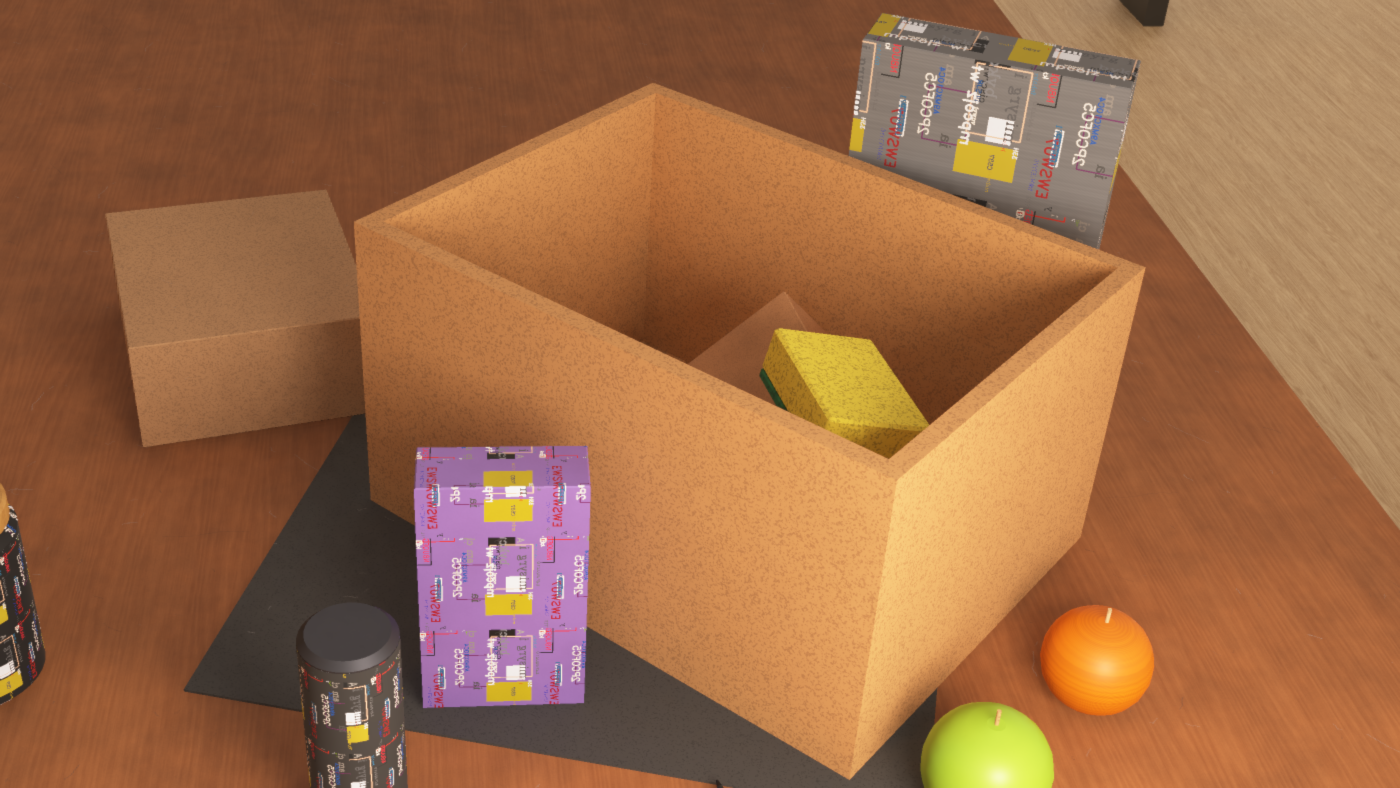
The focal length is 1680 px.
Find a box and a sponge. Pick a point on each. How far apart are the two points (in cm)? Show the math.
Box: pixel (502, 574), depth: about 96.0 cm
Sponge: pixel (841, 389), depth: about 98.8 cm
Offset in the image plane: about 22.2 cm
Depth offset = 98.8 - 96.0 = 2.8 cm
Total distance = sqrt(offset in the image plane^2 + depth offset^2) = sqrt(22.2^2 + 2.8^2) = 22.4 cm
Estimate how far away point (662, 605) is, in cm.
102.5
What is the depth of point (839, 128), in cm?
173.2
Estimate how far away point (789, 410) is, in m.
1.00
